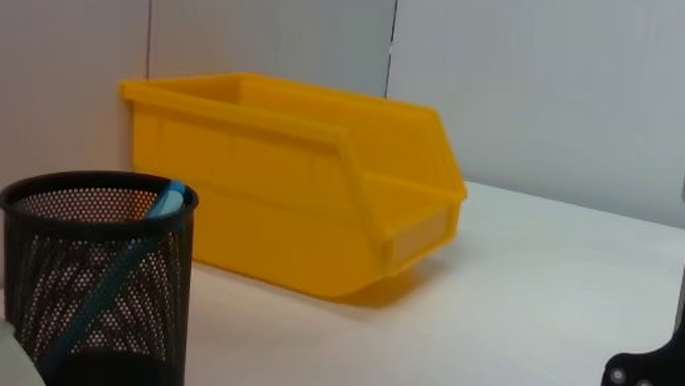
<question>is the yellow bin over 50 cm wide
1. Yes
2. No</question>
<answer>2. No</answer>
